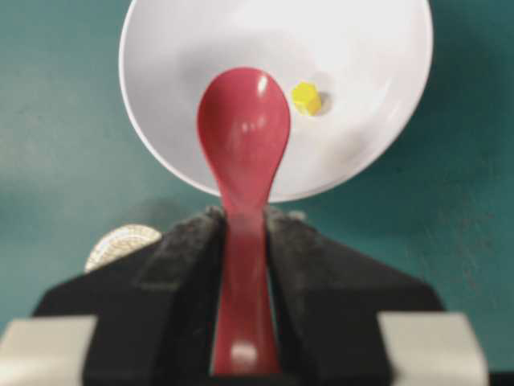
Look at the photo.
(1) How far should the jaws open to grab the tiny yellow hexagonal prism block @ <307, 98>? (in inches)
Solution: 0.7 inches
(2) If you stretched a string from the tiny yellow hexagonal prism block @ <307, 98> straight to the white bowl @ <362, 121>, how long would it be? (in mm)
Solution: 34 millimeters
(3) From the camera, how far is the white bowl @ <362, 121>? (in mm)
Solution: 283 millimeters
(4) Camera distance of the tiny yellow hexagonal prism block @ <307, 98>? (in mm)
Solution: 294 millimeters
